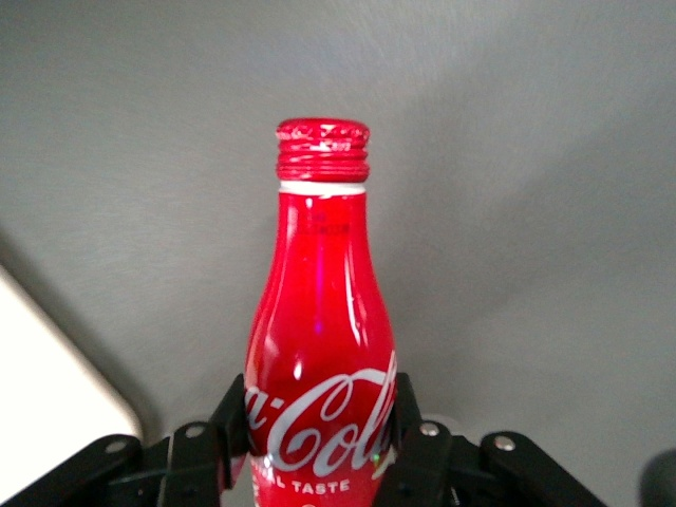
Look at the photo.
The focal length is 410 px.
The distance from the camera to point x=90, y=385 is 22.2 centimeters.
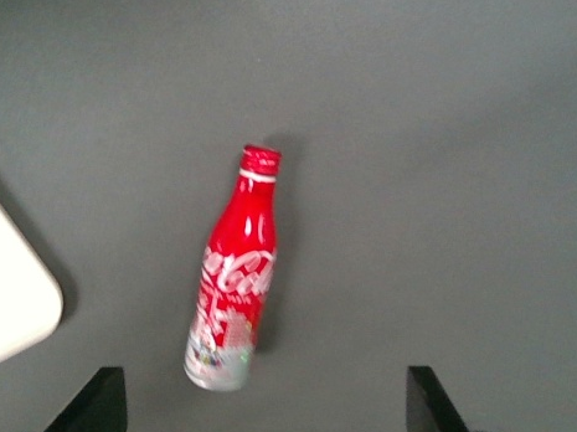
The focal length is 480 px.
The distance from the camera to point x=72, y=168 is 36.1 centimeters.
